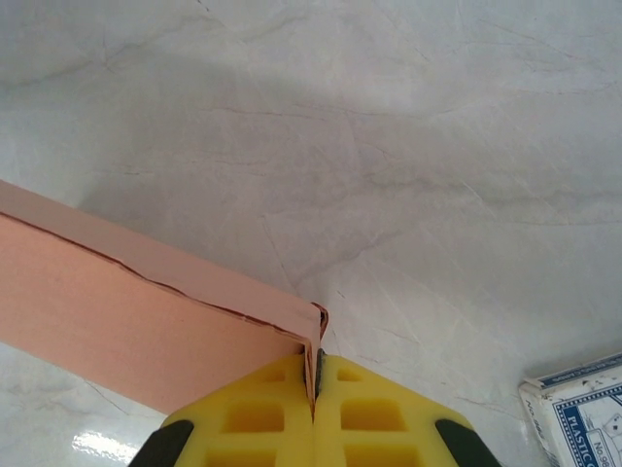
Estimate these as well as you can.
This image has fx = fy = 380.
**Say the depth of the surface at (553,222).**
Roughly 20.4 cm

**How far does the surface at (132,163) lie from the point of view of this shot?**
Roughly 21.9 cm

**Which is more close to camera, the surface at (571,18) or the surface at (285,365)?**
The surface at (285,365)

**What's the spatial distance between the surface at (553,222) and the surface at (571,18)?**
Roughly 12.1 cm

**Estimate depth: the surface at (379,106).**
Roughly 21.8 cm

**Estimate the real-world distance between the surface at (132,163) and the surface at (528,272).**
Roughly 22.7 cm

